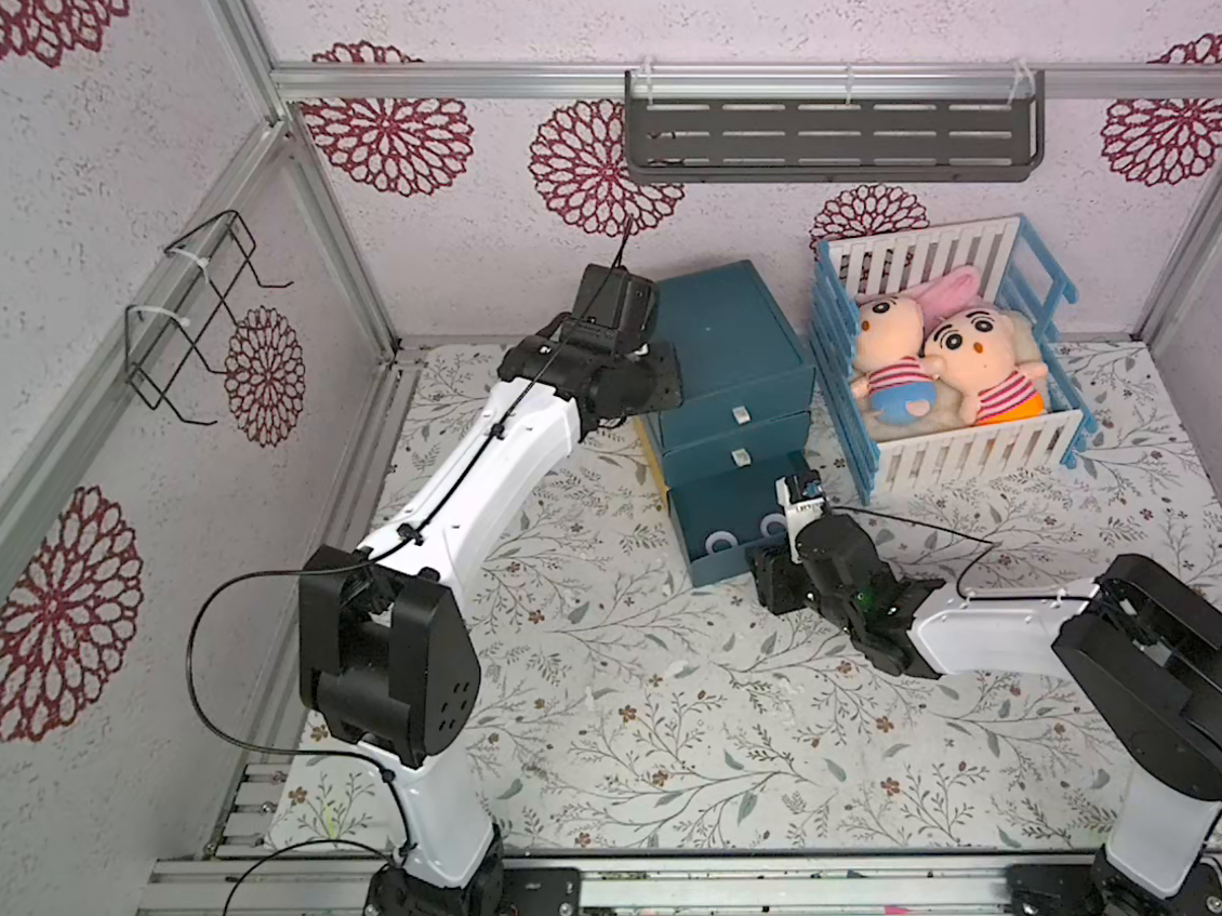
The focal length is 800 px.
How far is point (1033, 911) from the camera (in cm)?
75.3
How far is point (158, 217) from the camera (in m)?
0.791
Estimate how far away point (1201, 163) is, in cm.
106.7
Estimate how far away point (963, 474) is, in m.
1.066
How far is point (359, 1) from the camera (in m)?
0.892
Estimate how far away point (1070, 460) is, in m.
1.087
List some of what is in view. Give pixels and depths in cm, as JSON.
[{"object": "plush doll orange striped shirt", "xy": [974, 352], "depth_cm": 102.5}, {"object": "plush doll blue striped shirt", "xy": [904, 394], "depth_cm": 105.6}, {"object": "aluminium base rail", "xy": [1037, 907], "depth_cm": 75.4}]
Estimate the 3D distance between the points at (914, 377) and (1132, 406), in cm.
36.4
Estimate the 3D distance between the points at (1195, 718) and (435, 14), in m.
0.978
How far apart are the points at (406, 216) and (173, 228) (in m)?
0.330
